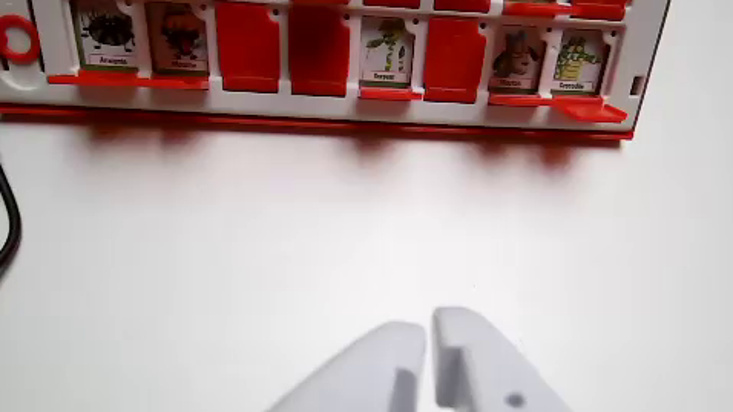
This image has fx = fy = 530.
A grasp on the red board near 247,29 requires a jaw opening of about 2.6 cm.
